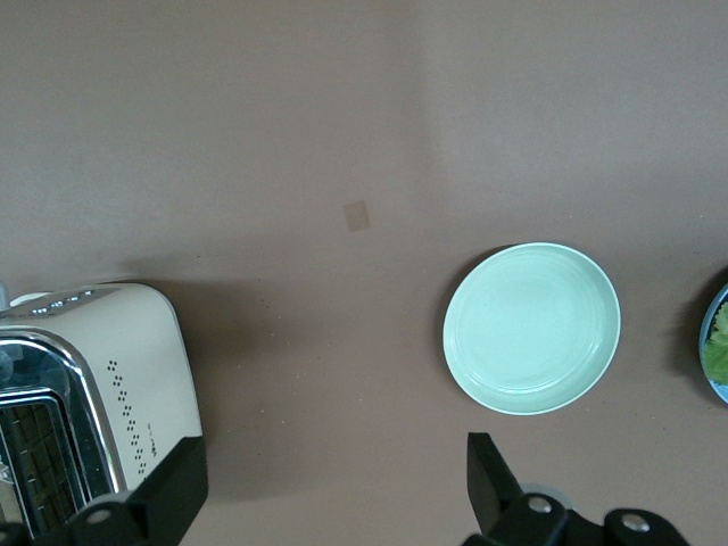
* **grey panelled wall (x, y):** Not in view
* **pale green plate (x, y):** column 532, row 329
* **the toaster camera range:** 34 cm
